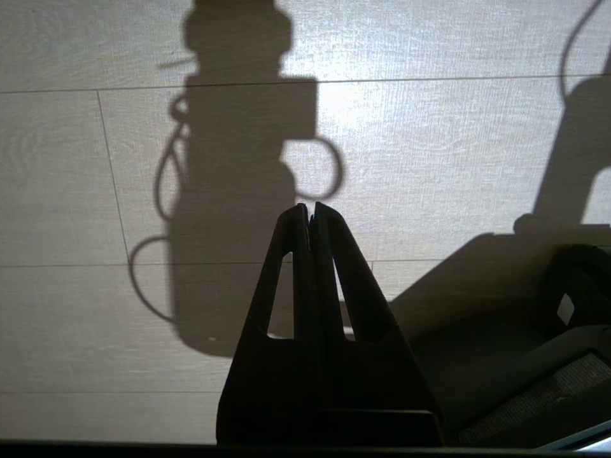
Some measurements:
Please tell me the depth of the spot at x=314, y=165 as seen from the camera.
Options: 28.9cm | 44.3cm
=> 44.3cm
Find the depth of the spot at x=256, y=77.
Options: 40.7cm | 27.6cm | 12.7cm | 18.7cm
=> 40.7cm
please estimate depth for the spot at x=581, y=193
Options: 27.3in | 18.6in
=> 18.6in
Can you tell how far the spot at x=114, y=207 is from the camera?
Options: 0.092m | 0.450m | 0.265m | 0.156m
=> 0.450m
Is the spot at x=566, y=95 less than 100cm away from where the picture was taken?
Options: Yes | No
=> Yes
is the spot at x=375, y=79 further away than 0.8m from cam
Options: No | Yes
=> No
